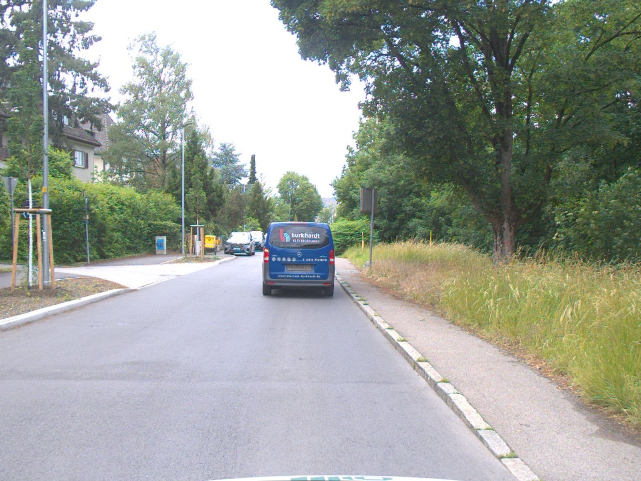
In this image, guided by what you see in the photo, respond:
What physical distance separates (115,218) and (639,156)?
24.6m

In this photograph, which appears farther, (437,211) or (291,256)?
(437,211)

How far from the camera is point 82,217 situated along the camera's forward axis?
95.4 ft

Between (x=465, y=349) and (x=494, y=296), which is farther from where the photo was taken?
(x=494, y=296)

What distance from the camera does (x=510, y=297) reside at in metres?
10.3

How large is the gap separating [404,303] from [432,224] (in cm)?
3175

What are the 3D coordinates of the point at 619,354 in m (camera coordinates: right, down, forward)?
(2.81, 1.02, 6.13)

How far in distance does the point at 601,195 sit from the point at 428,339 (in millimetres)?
18197

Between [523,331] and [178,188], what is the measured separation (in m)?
39.6

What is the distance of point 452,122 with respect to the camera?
20.4 m

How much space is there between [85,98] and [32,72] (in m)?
30.9

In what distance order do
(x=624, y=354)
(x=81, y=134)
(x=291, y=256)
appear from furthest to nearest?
(x=81, y=134) → (x=291, y=256) → (x=624, y=354)

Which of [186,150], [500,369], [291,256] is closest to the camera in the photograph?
[500,369]

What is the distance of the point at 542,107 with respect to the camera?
22.5 metres

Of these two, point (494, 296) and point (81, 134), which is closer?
point (494, 296)

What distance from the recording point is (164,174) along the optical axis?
49.8m

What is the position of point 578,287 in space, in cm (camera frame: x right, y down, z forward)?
(318, 56, 805)

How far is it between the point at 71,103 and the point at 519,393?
42.4 metres

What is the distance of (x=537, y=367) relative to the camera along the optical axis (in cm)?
758

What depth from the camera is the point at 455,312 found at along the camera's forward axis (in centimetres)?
1229

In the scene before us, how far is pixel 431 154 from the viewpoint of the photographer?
803 inches

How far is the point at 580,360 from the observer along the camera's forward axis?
19.7ft

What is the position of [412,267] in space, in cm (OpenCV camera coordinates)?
(270, 77, 1899)
